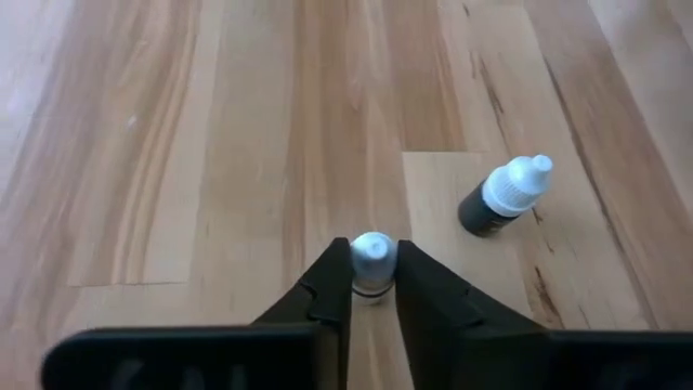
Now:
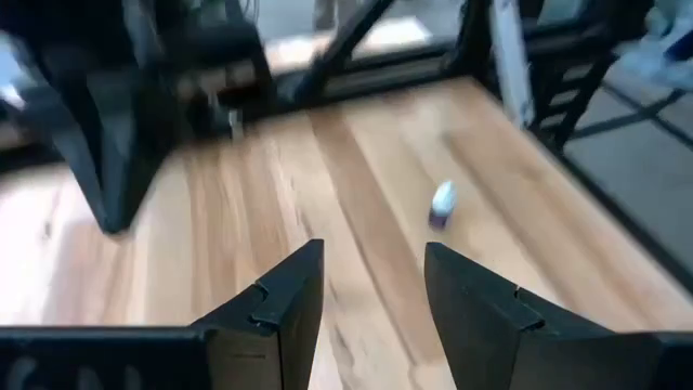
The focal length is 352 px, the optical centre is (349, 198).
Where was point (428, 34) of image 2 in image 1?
out of view
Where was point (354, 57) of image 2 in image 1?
out of view
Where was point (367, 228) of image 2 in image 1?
[590, 116]
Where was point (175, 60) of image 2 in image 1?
out of view
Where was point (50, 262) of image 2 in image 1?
[50, 23]
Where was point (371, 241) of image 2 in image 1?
[597, 139]
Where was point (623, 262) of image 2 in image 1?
out of view
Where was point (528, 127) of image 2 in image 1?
out of view
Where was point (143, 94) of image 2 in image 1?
out of view
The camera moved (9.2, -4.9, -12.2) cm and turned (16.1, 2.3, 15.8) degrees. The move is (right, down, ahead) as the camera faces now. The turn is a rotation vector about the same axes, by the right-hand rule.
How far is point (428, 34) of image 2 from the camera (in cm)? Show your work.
Same point in image 1: out of view, so can't triangulate
Depth ≈ 51.4 cm
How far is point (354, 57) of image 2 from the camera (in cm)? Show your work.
Same point in image 1: out of view, so can't triangulate
Depth ≈ 46.6 cm
